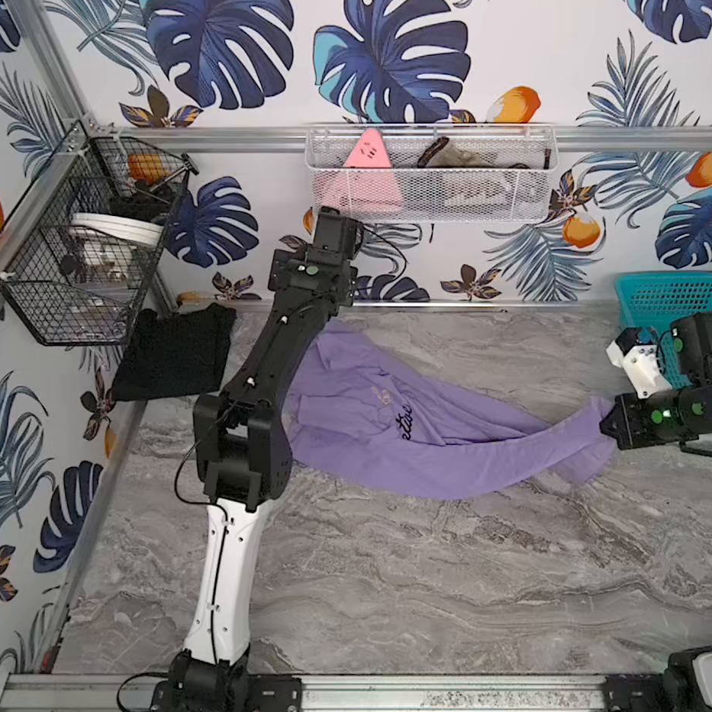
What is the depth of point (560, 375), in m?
1.13
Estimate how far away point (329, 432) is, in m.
1.02
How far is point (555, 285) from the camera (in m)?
1.25
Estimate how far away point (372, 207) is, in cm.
91.8
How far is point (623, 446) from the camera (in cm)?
68.4
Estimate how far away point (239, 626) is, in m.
0.67
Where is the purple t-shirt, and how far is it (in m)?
(372, 416), 1.051 m
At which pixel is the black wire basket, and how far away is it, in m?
(74, 264), 0.945 m
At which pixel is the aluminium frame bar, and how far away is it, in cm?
(444, 139), 91.8 cm
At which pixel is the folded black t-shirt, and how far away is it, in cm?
(191, 343), 113.9 cm
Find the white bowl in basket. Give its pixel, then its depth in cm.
(128, 232), 81.4 cm
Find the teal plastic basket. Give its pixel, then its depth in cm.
(655, 302), 118.7 cm
